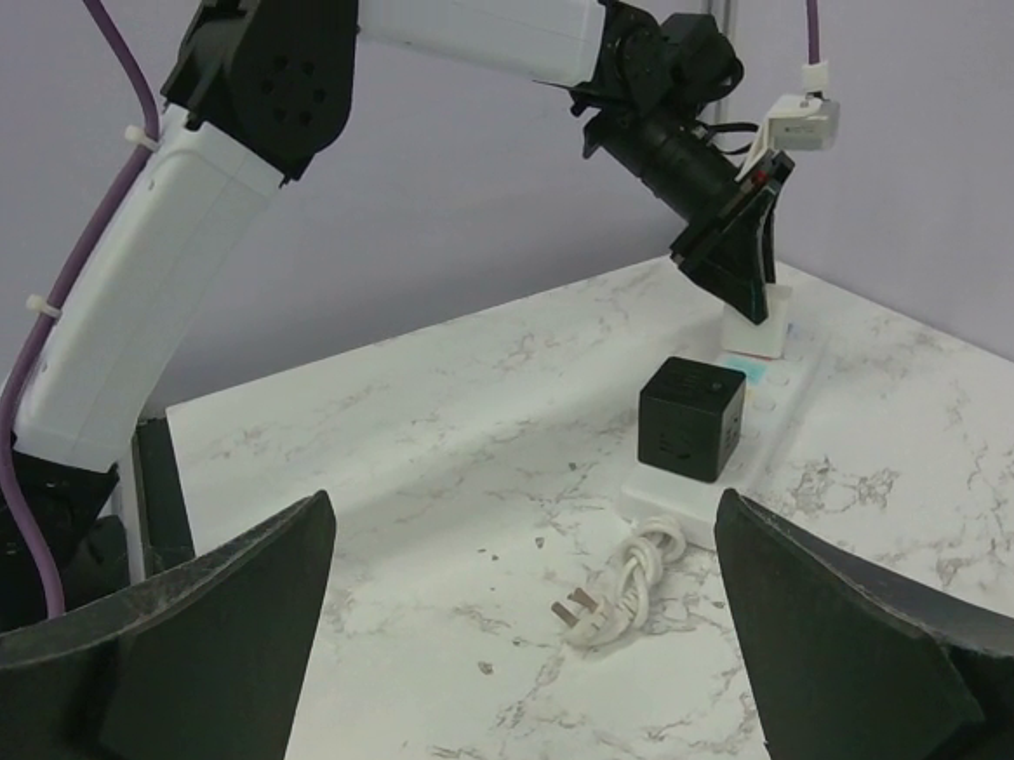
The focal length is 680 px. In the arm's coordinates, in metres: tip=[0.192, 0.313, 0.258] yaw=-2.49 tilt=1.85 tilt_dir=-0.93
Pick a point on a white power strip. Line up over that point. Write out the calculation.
White power strip: pixel (653, 491)
Spot straight below the gripper: below the image
Offset right in the image ≈ 0.077 m
Offset up in the image ≈ 0.247 m
Image right, in the arm's axes = (cos(yaw), sin(yaw)) = (cos(-2.49), sin(-2.49)) = (-0.795, -0.606)
Image up, in the arm's axes = (-sin(yaw), cos(yaw)) = (0.606, -0.795)
Move = offset right × image right + offset up × image up = 0.077 × (-0.795, -0.606) + 0.247 × (0.606, -0.795) = (0.088, -0.243) m
Goal = tip + move = (0.192, 0.313) + (0.088, -0.243) = (0.280, 0.070) m
Length of the move = √(0.088² + (-0.243)²) = 0.258 m
Lined up already (within 0.02 m)? 0.258 ≥ 0.02, so no
